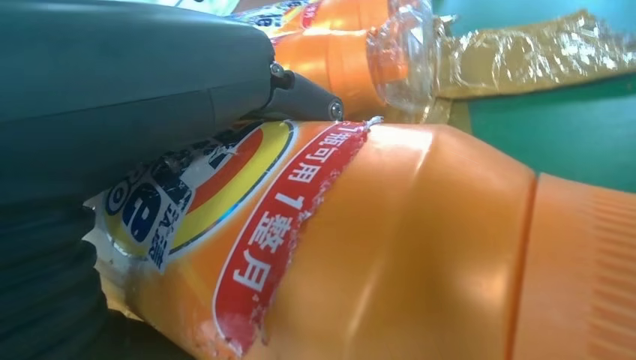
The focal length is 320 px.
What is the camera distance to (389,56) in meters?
0.177

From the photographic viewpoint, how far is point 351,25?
0.246 m

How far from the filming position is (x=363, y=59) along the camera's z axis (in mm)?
180

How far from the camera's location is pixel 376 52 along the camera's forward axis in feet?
0.586
